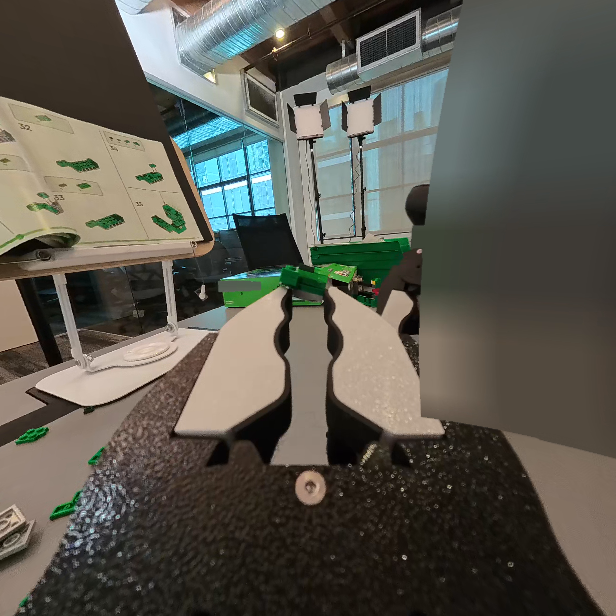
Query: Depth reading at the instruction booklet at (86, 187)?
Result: About 32.8 centimeters.
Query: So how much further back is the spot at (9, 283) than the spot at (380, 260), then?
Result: About 188.9 centimeters.
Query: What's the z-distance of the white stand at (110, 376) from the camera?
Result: About 34.7 centimeters.
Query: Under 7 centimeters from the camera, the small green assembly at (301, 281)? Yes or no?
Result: No.
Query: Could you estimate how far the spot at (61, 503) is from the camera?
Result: About 17.6 centimeters.
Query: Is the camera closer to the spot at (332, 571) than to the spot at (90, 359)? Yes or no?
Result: Yes.
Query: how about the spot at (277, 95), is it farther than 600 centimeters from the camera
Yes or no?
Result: No.
